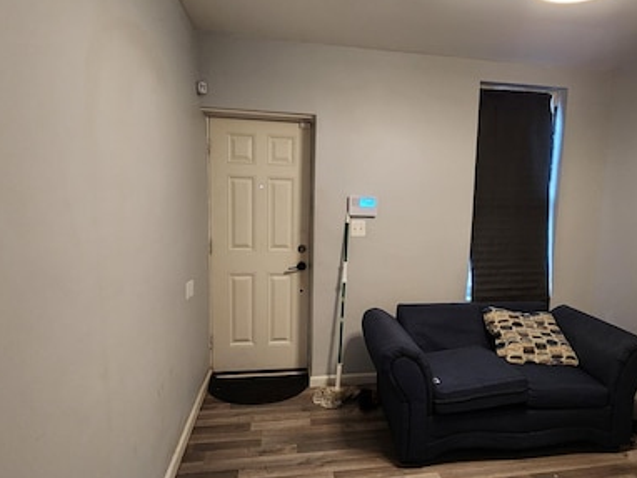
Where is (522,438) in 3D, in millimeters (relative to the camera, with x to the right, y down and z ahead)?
(1211, 1170, 2176)

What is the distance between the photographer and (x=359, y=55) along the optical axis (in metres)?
2.94

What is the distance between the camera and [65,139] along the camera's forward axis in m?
1.18

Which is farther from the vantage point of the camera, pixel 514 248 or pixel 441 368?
pixel 514 248

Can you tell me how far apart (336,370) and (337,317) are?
43cm

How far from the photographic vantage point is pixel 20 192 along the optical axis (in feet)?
3.27

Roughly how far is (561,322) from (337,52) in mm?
2548

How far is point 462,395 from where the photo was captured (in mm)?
2116

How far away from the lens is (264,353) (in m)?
3.32

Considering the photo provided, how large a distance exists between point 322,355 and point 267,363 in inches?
19.7

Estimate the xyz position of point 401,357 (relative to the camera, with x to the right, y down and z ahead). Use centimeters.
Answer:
(47, 64, 210)

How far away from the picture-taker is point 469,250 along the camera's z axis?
3.16m

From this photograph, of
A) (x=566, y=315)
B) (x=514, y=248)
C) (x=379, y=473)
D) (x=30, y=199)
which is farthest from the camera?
(x=514, y=248)

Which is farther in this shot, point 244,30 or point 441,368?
point 244,30

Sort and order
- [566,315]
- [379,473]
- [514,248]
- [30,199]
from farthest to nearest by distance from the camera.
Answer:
1. [514,248]
2. [566,315]
3. [379,473]
4. [30,199]

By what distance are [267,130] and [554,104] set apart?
241 cm

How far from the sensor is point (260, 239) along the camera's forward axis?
322cm

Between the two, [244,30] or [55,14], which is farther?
[244,30]

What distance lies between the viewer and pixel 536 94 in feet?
10.4

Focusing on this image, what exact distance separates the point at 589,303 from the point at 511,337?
1.33 metres

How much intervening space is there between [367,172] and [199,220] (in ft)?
4.14

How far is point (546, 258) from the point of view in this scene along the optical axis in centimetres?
323

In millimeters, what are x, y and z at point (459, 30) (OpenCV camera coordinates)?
(932, -1336, 2478)
